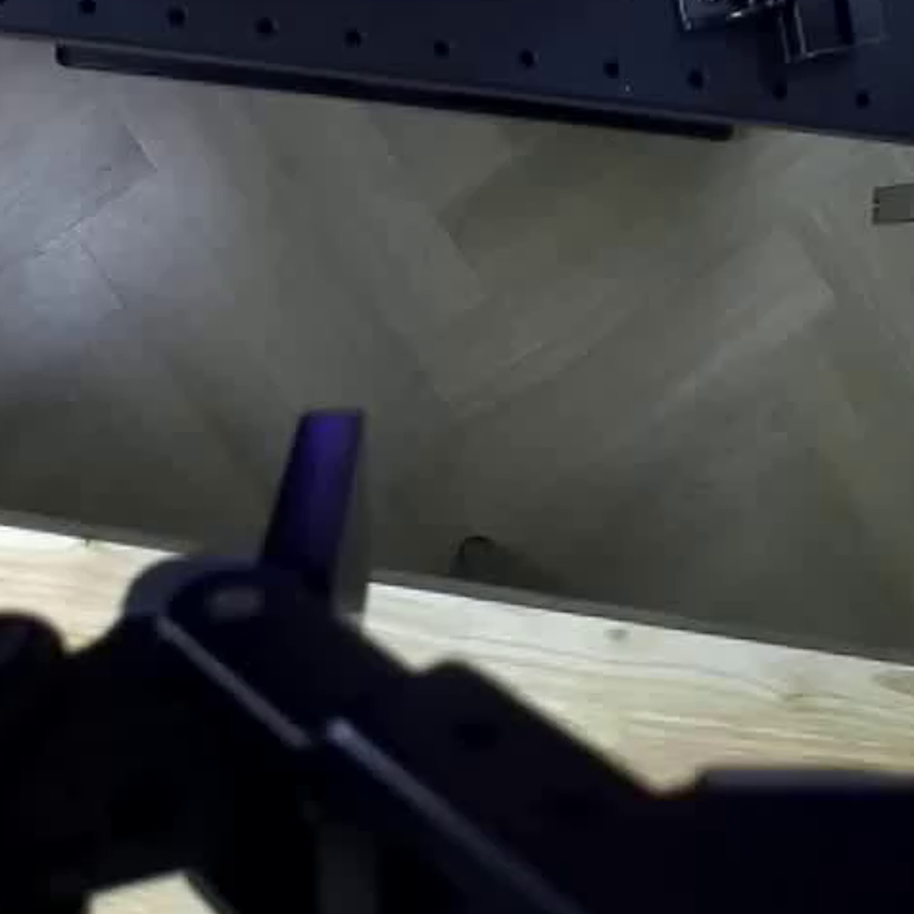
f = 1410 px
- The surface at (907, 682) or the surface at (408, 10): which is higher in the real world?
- the surface at (408, 10)
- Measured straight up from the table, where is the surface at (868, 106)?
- roughly 8.3 centimeters
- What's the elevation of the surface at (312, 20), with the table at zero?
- roughly 8.8 centimeters
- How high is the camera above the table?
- roughly 60.1 centimeters
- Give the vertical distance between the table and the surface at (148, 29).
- roughly 8.6 centimeters
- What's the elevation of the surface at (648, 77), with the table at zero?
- roughly 8.8 centimeters
